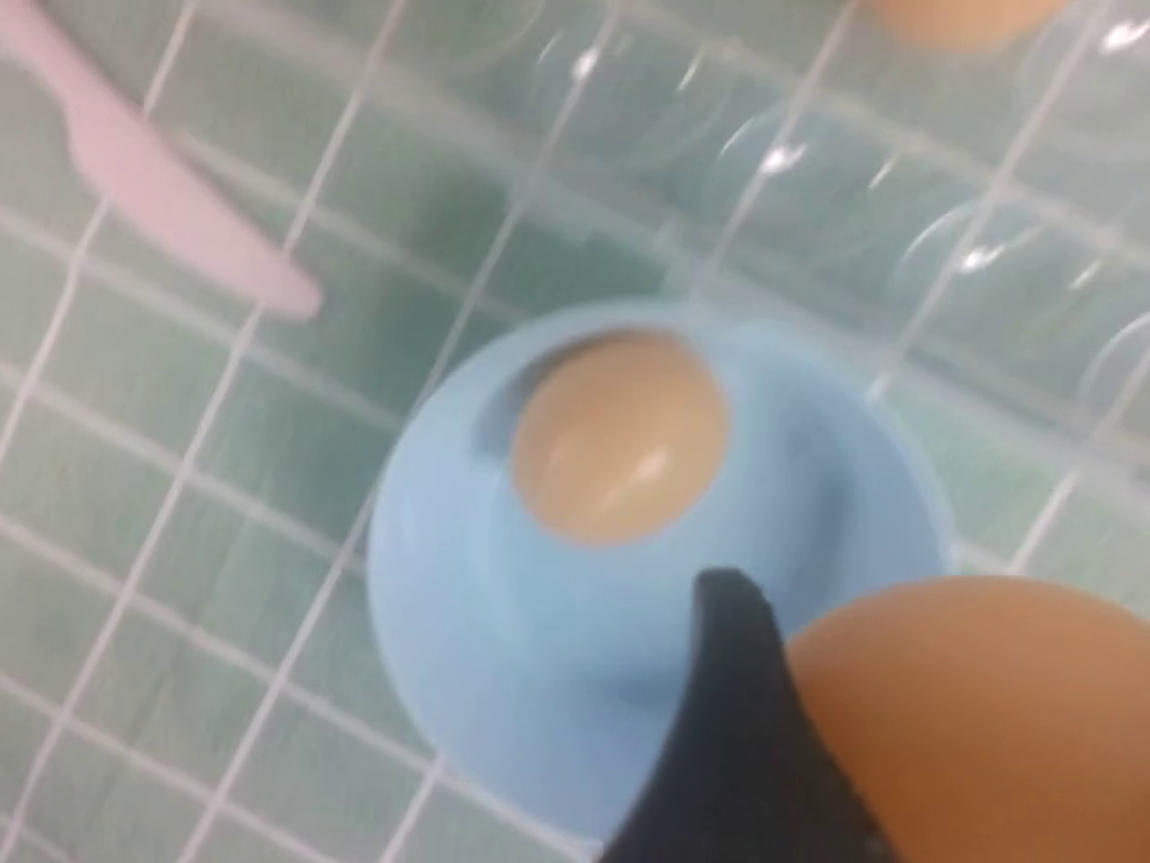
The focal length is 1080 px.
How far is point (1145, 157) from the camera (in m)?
0.24
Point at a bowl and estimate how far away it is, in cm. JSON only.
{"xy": [469, 649], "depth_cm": 25.6}
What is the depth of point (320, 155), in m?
0.27
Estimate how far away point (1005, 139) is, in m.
0.24
